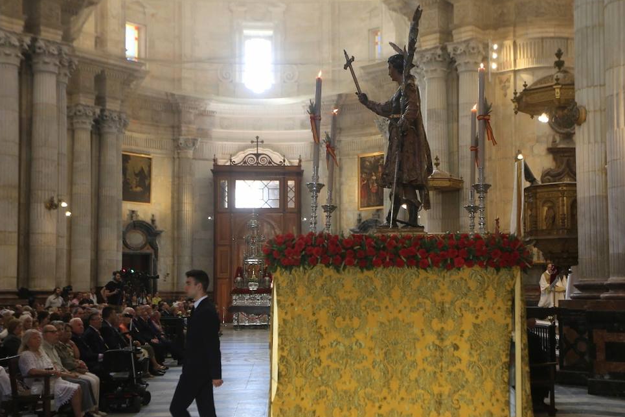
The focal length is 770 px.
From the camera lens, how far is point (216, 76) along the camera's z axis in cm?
3159

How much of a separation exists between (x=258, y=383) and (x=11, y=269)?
10272 millimetres

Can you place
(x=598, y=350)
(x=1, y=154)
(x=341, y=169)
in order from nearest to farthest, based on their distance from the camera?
(x=598, y=350) < (x=1, y=154) < (x=341, y=169)

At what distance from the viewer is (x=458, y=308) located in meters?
5.29

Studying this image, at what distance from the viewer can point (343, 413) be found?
5328 millimetres

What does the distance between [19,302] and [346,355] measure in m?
16.5

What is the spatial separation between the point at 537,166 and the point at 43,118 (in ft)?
43.9

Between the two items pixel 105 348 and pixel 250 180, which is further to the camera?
pixel 250 180

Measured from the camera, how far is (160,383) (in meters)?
13.4

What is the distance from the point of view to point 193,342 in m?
6.68

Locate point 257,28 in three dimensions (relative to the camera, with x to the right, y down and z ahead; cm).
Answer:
(-224, -735, 3202)

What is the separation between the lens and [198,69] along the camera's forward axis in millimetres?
31341

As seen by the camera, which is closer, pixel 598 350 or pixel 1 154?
pixel 598 350

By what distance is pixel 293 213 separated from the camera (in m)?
30.3

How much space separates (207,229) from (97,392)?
827 inches

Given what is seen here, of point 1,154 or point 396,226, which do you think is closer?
point 396,226

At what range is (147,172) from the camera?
30127mm

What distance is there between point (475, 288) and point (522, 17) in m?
17.6

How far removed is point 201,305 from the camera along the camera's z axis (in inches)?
268

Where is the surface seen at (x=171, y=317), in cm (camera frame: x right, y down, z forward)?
(-338, 261, 1854)

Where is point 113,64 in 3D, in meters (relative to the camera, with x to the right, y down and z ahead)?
(-6.56, -4.74, 26.07)

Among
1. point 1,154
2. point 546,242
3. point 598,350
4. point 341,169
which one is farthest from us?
point 341,169

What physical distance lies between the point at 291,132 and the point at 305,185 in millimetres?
2462
